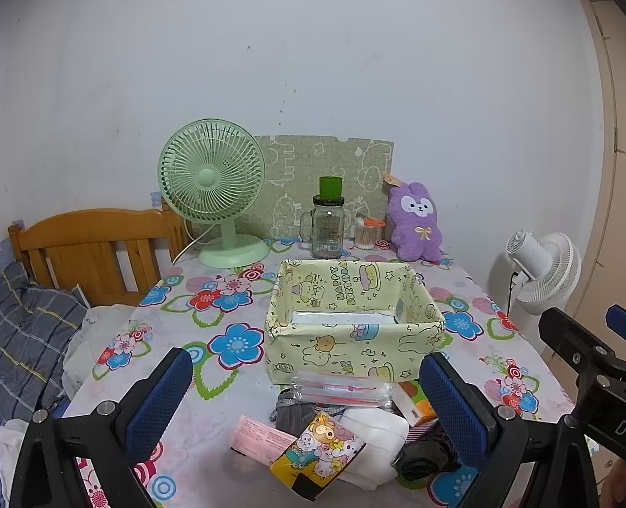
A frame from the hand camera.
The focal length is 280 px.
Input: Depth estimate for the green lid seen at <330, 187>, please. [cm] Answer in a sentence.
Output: Its depth is about 59.2 cm.
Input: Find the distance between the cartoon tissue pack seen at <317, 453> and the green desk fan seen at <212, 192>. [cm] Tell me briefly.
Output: About 45.5 cm, straight-line.
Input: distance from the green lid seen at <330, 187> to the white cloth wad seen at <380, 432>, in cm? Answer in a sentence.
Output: My estimate is 49.1 cm.
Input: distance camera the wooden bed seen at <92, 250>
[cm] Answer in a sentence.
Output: I'd say 70.6 cm.
